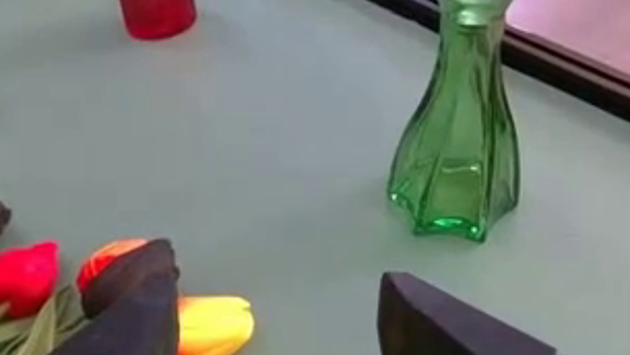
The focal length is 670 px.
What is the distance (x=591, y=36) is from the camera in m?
2.171

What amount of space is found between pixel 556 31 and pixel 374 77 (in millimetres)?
1904

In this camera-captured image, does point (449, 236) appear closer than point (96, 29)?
Yes

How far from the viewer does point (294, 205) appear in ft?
1.215

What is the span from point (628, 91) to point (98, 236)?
1.039 feet

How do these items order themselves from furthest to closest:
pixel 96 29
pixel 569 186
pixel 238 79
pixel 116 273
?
1. pixel 96 29
2. pixel 238 79
3. pixel 569 186
4. pixel 116 273

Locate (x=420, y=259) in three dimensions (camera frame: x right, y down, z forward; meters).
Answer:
(0.051, 0.040, 0.339)

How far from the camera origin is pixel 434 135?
327mm

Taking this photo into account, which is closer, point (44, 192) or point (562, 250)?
point (562, 250)

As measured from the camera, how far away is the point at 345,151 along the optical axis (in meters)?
0.406

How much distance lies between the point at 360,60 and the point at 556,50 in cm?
12.6

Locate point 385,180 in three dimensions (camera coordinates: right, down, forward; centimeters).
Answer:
(3.8, 0.2, 38.5)

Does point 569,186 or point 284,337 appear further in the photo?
point 569,186

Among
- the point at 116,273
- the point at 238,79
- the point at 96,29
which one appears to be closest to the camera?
the point at 116,273

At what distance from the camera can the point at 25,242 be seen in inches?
13.83

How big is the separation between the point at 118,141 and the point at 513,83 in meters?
0.257

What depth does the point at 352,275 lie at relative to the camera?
1.086 ft

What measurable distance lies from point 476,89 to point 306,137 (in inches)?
5.22

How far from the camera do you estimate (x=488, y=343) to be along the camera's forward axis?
82 mm

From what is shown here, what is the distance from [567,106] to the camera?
42.9 cm

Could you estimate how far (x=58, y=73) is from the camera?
489 mm

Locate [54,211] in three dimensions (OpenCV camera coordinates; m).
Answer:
(-0.151, 0.020, 0.372)

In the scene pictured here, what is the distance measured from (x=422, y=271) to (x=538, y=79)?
0.186m
